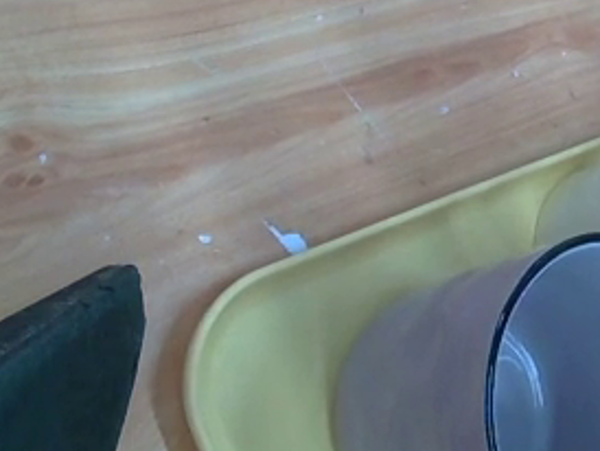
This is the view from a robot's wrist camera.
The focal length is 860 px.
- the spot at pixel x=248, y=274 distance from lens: 25 cm.
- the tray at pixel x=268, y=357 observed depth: 26 cm.
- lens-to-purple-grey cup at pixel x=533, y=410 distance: 28 cm.
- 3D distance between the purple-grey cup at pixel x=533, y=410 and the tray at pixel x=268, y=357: 9 cm.
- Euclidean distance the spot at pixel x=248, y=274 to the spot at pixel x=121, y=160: 5 cm.
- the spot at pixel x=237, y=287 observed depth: 25 cm.
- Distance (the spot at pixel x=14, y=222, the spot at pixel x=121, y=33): 7 cm.
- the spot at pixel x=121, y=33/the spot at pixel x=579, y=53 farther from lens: The spot at pixel x=579, y=53.
